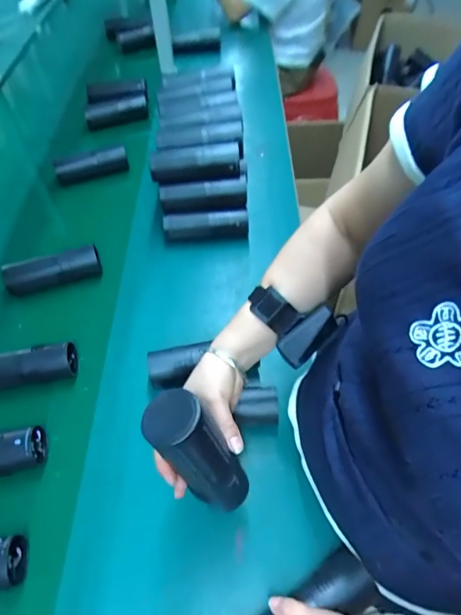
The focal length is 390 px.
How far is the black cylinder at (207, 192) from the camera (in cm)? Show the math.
Opposite edges: (160, 202), (246, 191)
True span ≈ 16.4 cm
Span in pixels = √((246 − 160)² + (202 − 191)²) = 87 px
Depth = focal length × true span / span in pixels = 390 × 16.4 / 87 = 73.5 cm
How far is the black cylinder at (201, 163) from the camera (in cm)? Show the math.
Opposite edges: (149, 168), (241, 157)
True span ≈ 17.1 cm
Span in pixels = √((241 − 149)² + (168 − 157)²) = 93 px
Depth = focal length × true span / span in pixels = 390 × 17.1 / 93 = 71.7 cm
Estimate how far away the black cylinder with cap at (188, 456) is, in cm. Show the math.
Opposite edges: (152, 398), (243, 502)
True span ≈ 13.2 cm
Span in pixels = √((243 − 152)² + (502 − 398)²) = 138 px
Depth = focal length × true span / span in pixels = 390 × 13.2 / 138 = 37.3 cm
